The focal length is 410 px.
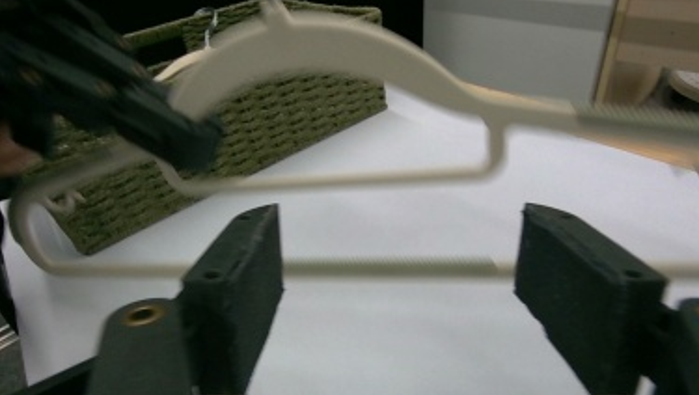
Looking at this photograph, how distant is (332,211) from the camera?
0.371 meters

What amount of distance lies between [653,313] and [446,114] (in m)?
0.451

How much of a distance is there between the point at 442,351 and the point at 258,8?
57.3cm

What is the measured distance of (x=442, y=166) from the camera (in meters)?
0.402

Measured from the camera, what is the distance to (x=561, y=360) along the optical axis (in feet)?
0.741

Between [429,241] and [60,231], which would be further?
[60,231]

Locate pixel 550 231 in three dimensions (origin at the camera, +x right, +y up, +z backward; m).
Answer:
(0.042, -0.007, -0.082)

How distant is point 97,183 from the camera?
0.350 meters

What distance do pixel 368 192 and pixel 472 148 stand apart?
129 mm

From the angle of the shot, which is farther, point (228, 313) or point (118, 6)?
point (118, 6)

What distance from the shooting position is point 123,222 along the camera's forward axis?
0.374 meters

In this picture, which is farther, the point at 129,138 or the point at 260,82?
the point at 260,82

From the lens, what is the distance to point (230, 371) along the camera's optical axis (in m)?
0.078

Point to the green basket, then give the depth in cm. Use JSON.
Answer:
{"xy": [278, 131], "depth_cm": 44.0}

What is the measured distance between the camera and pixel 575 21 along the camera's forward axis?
1.294 m

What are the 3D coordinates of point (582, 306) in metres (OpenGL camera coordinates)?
(0.043, -0.020, -0.072)

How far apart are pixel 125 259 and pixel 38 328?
7.6 cm

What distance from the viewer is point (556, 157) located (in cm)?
39.0
